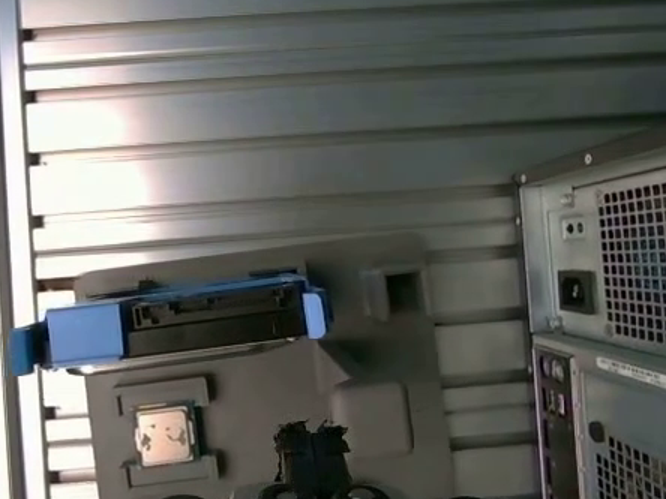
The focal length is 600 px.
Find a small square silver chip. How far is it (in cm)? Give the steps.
Position in the image: (164, 433)
Edge pixels: (134, 437), (198, 433)
Apparent span = √((198 − 134)² + (437 − 433)²) = 64 px
Physical span ≈ 3.8 cm
Distance from the camera = focal length × physical span / apparent span = 600 × 3.8 / 64 = 35.6 cm
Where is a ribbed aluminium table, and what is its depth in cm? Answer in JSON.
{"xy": [314, 66], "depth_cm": 37.6}
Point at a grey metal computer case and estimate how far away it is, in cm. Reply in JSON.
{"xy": [645, 324], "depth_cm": 27.9}
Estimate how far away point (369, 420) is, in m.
0.23
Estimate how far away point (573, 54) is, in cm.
38.1
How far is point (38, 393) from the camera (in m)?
0.36
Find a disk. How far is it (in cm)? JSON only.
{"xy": [182, 324], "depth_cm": 21.7}
